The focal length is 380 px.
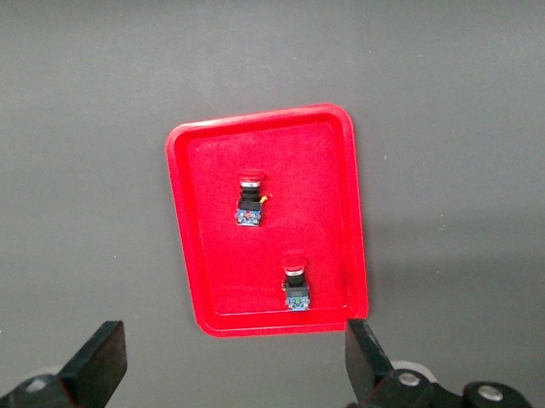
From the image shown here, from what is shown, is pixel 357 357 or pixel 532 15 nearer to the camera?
pixel 357 357

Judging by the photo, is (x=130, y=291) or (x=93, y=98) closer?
(x=93, y=98)

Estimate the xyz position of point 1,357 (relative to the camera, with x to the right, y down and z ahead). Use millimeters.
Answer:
(-495, 280, 669)

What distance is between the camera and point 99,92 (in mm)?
557

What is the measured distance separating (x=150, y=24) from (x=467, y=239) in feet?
1.810

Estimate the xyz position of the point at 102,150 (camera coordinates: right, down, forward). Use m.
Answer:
(-0.263, -0.084, 0.574)

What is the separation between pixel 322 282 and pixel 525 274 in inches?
11.44

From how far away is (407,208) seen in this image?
55.0cm

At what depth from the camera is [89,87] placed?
55.7 cm

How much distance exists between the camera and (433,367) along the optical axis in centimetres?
59.5

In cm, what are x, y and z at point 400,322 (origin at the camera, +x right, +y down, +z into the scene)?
(19.7, 18.2, 58.5)

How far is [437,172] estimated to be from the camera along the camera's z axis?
53.6cm

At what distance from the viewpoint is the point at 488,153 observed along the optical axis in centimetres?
52.5

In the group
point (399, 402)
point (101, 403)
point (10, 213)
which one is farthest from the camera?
point (10, 213)

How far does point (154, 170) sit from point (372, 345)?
0.505 meters

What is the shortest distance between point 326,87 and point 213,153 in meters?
0.187

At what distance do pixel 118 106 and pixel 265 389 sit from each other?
1.685 ft

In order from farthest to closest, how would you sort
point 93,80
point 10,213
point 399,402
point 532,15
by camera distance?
point 10,213 > point 93,80 > point 532,15 > point 399,402

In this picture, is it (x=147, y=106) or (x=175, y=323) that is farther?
(x=175, y=323)

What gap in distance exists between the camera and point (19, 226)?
2.012 feet

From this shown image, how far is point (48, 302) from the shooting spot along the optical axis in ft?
2.091

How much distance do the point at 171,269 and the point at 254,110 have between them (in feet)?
0.931

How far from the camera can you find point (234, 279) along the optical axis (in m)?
0.595
